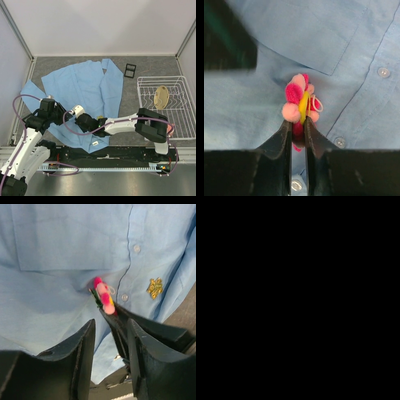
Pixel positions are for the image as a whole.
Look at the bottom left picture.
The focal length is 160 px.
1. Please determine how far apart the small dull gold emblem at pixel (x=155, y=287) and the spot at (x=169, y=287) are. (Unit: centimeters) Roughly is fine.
4 cm.
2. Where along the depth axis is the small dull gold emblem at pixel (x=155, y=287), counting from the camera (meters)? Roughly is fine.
0.31 m.
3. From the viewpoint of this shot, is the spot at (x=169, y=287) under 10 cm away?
Nope.
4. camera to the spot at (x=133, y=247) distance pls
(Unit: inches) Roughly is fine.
10 in.
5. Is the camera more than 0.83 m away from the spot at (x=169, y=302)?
Nope.
